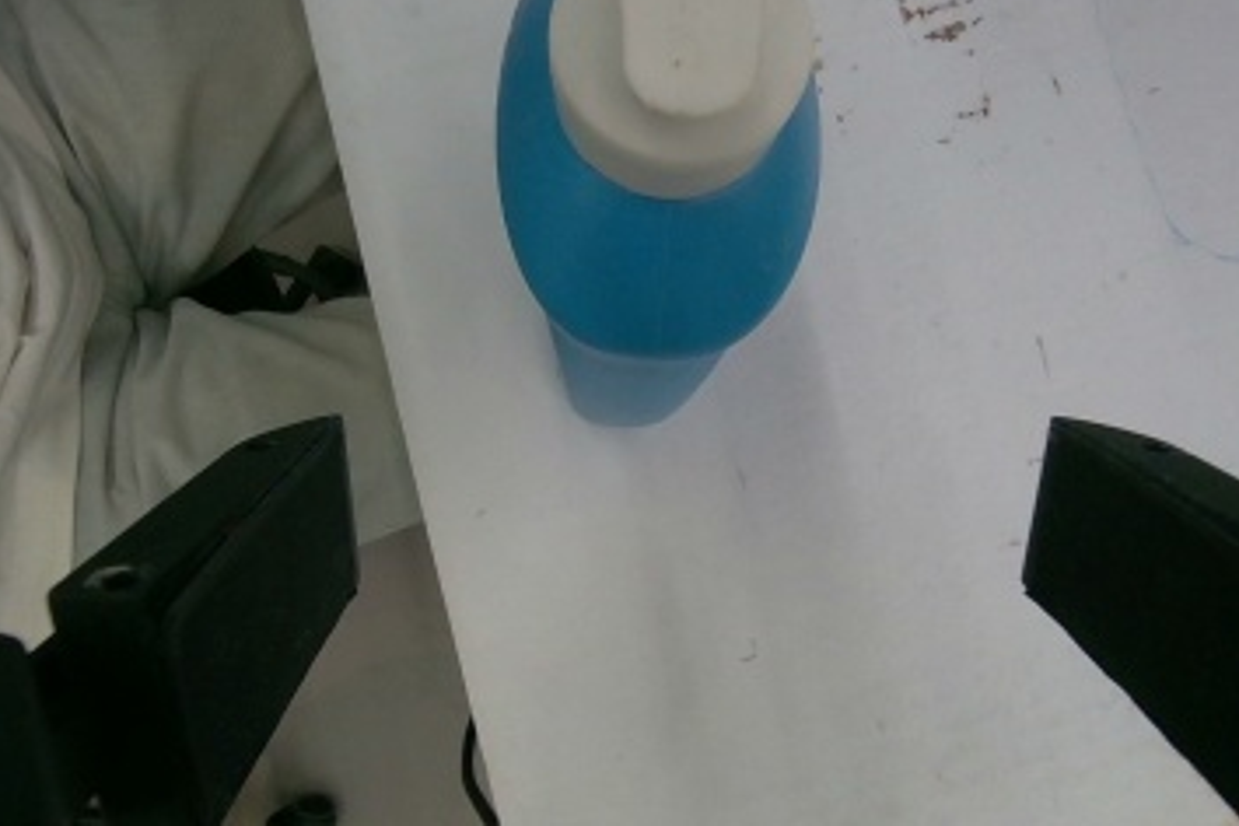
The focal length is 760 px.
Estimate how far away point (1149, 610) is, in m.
0.078
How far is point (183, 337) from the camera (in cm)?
40.9
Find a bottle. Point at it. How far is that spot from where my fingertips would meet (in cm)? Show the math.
Where the fingertips would meet: at (678, 449), depth ≈ 11.2 cm
Bottle: at (659, 110), depth ≈ 8.6 cm
Forward = object depth - fingertip depth = 8.6 - 11.2 = -2.6 cm
Right of the fingertips ≈ -0.4 cm
Down from the fingertips ≈ -4.0 cm
Straight-line distance = sqrt(forward^2 + right^2 + down^2) = sqrt((-2.6)^2 + (-0.4)^2 + (-4.0)^2) = 4.8 cm
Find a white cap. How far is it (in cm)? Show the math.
Pixel: (684, 61)
Opposite edges: (558, 92), (799, 92)
Span in the image = 799 - 558 = 241 px
Physical span ≈ 2.9 cm
Distance from the camera = focal length * physical span / span in the image = 760 * 2.9 / 241 = 9.1 cm
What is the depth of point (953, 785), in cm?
26.8
